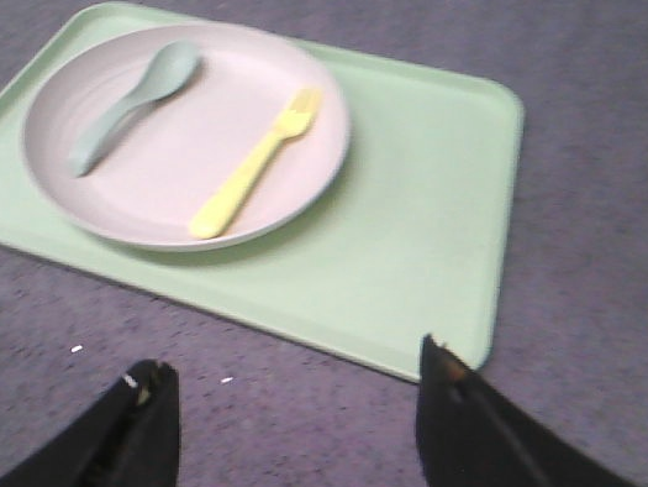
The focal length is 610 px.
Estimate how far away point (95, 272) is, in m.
0.375
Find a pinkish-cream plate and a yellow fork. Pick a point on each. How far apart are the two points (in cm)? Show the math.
Pinkish-cream plate: at (140, 198), depth ≈ 41.3 cm
Yellow fork: at (219, 210), depth ≈ 39.6 cm
Difference across the image ≈ 5.6 cm
Depth difference = 41.3 - 39.6 = 1.7 cm
Distance = √(difference across the image² + depth difference²) = √(5.6² + 1.7²) = 5.9 cm
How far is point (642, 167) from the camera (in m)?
0.433
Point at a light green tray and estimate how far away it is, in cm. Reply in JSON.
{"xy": [391, 260], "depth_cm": 38.5}
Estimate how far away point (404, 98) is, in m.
0.475
